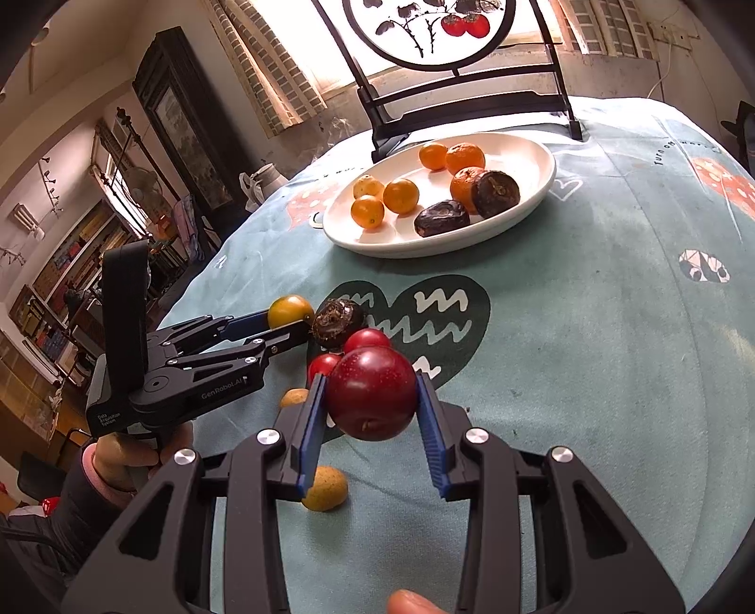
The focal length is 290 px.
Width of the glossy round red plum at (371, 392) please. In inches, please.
Around 1.4 inches, I'd say.
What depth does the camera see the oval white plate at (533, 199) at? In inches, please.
Its depth is about 7.1 inches.
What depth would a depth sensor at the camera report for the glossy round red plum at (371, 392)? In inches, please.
Somewhere near 4.0 inches.
